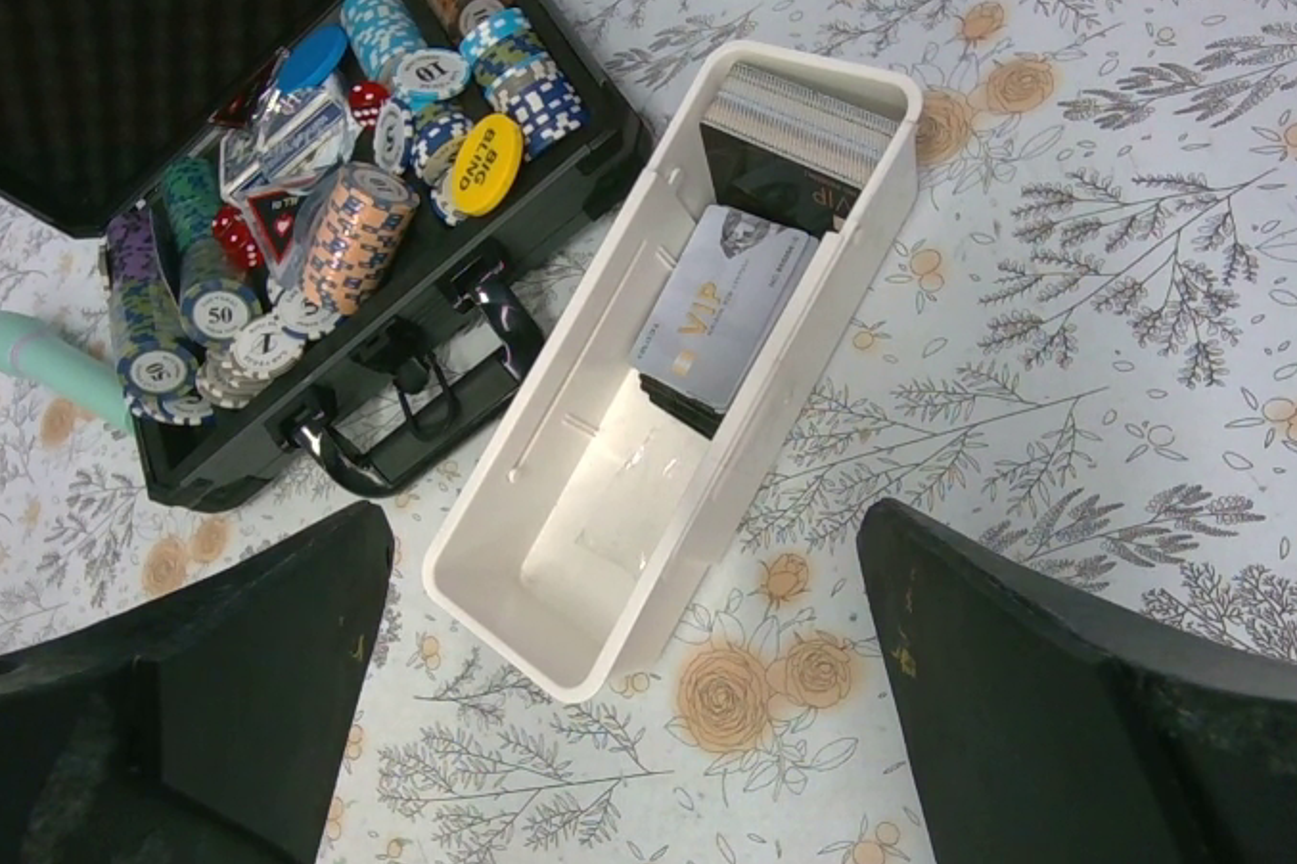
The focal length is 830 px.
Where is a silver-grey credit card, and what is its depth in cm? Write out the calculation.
Position in the image: (748, 253)
Opposite edges: (673, 387), (765, 221)
Size in pixels = √((765 − 673)² + (387 − 221)²) = 190 px
True size ≈ 8.6 cm
Distance from the camera = focal length × true size / size in pixels = 830 × 8.6 / 190 = 37.6 cm
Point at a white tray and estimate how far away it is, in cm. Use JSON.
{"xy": [600, 506], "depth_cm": 38.7}
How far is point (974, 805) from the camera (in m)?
0.103
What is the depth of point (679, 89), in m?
0.434
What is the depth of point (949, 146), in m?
0.363
